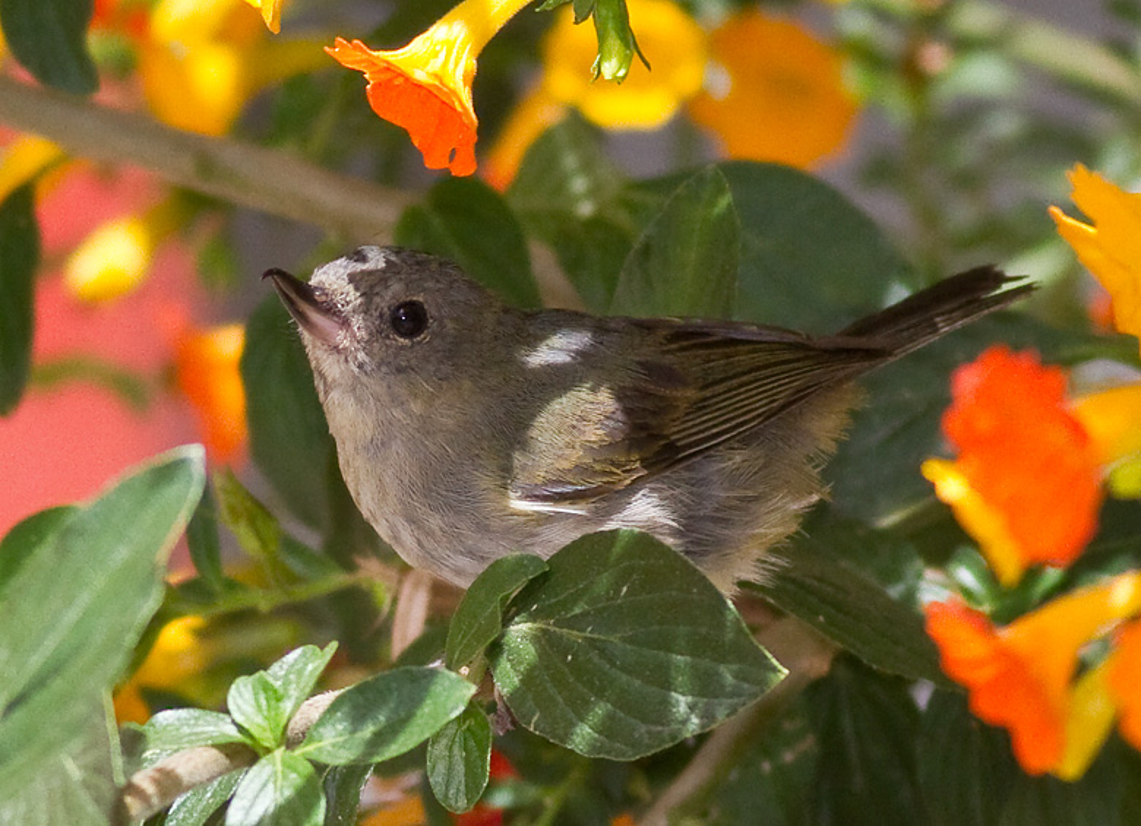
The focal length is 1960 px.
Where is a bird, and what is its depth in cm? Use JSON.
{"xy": [585, 410], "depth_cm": 32.4}
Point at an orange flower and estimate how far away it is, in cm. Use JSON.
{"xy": [1017, 464], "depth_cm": 23.1}
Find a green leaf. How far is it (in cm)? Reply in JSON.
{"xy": [626, 651], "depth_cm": 23.9}
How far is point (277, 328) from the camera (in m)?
0.343
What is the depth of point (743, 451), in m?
0.329
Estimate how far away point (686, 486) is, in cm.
32.1
